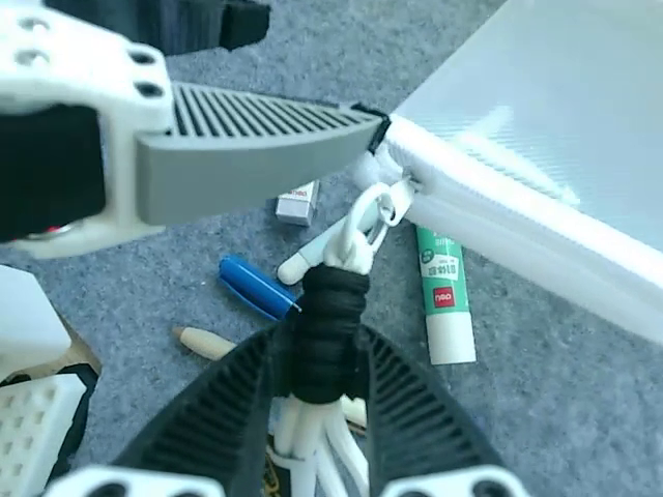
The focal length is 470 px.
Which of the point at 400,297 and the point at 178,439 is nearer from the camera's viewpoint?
the point at 178,439

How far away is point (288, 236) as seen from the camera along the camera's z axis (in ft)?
0.752

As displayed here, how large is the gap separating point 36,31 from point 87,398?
17.8cm

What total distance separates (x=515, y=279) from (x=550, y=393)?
0.053 meters

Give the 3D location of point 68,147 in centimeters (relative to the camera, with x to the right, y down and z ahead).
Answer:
(-4.8, -1.8, 8.2)

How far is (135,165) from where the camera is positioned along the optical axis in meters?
0.089

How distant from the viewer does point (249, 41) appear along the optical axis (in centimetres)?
15.2

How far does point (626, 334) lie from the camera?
0.214 meters

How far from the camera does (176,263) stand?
0.227 meters

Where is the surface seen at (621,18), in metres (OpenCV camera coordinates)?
(0.149, -0.124, 0.250)

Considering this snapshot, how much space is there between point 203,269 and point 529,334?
0.156 metres

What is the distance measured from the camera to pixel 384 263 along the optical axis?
225 millimetres

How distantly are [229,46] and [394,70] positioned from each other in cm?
12.4

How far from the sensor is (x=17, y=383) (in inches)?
7.90

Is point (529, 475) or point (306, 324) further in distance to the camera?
point (529, 475)

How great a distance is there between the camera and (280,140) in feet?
0.334

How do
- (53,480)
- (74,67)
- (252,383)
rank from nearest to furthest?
1. (74,67)
2. (252,383)
3. (53,480)
